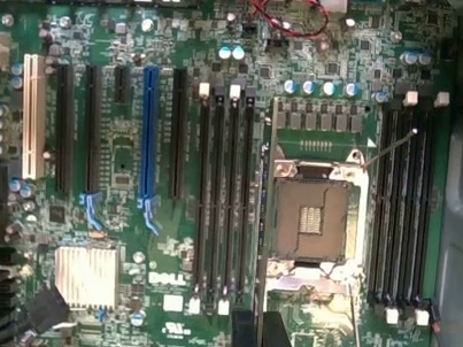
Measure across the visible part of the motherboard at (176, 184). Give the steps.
Physical size ≈ 30.9 cm
Edge pixels: (10, 192), (445, 172)
Apparent size = √((445 − 10)² + (192 − 172)²) = 435 px
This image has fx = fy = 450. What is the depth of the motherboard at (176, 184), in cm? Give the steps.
Depth = focal length × physical size ÷ apparent size = 450 × 30.9 ÷ 435 = 32.0 cm
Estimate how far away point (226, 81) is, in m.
0.316
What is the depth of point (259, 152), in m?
0.319
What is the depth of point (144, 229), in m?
0.328
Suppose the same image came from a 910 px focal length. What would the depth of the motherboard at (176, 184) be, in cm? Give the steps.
Depth = focal length × physical size ÷ apparent size = 910 × 30.9 ÷ 435 = 64.6 cm
